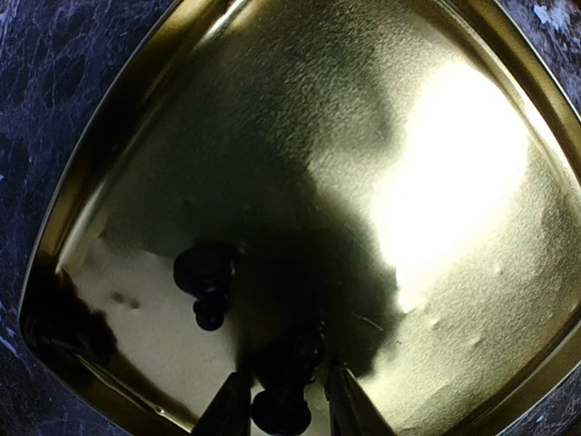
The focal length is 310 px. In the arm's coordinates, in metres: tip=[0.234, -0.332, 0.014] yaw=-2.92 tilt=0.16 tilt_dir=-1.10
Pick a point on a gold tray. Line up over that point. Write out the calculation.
Gold tray: pixel (388, 144)
Going straight down, the gripper lands at: (290, 384)
Offset right in the image ~ 0.025 m
Offset up in the image ~ 0.074 m
Image right, in the arm's axes = (cos(yaw), sin(yaw)) = (cos(-2.92), sin(-2.92)) = (-0.976, -0.220)
Image up, in the arm's axes = (-sin(yaw), cos(yaw)) = (0.220, -0.976)
Move = offset right * image right + offset up * image up = 0.025 * (-0.976, -0.220) + 0.074 * (0.220, -0.976) = (-0.008, -0.078) m
Goal = tip + move = (0.234, -0.332) + (-0.008, -0.078) = (0.226, -0.410) m
Length of the move = sqrt((-0.008)**2 + (-0.078)**2) = 0.078 m
Lined up before moving (within 0.02 m)? 0.078 >= 0.02, so no
